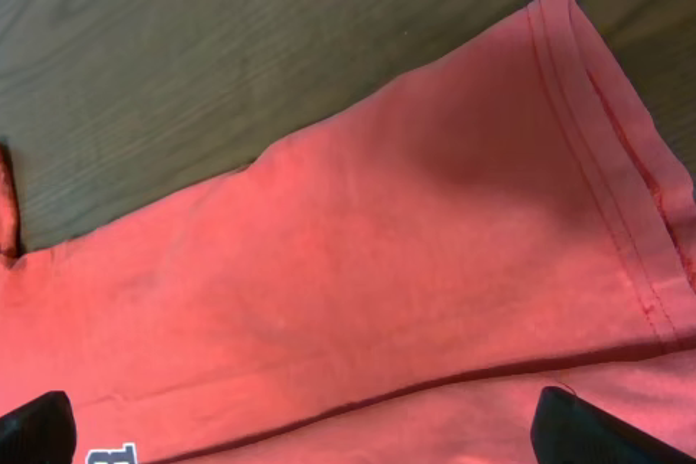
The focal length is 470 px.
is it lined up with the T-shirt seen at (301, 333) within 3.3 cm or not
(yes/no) no
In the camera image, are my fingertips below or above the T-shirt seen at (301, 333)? below
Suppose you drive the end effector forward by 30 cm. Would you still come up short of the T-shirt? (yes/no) no
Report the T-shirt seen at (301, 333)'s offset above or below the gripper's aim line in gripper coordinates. down by 8.2 cm
